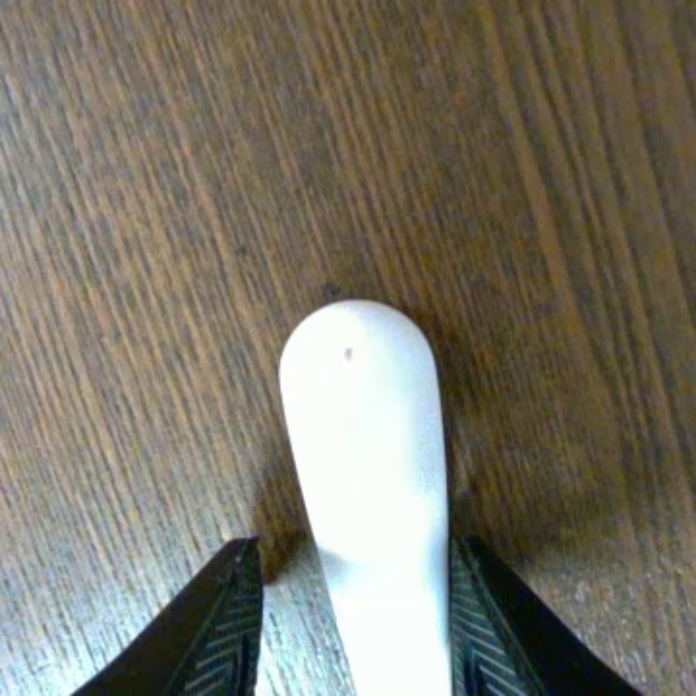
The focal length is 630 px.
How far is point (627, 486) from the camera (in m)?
0.094
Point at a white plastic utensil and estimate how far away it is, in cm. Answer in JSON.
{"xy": [360, 385], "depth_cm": 8.6}
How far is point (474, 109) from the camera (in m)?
0.087
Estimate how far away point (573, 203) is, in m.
0.088
